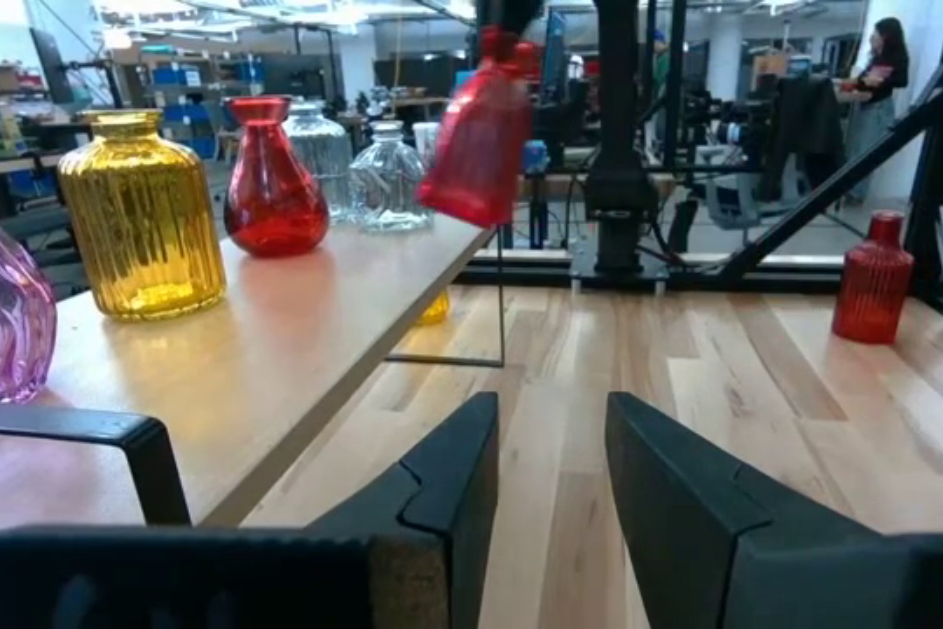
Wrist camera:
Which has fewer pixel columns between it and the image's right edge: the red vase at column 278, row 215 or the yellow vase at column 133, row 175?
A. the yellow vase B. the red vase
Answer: B. the red vase
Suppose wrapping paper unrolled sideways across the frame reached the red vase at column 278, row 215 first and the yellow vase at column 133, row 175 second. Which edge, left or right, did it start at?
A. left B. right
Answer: B. right
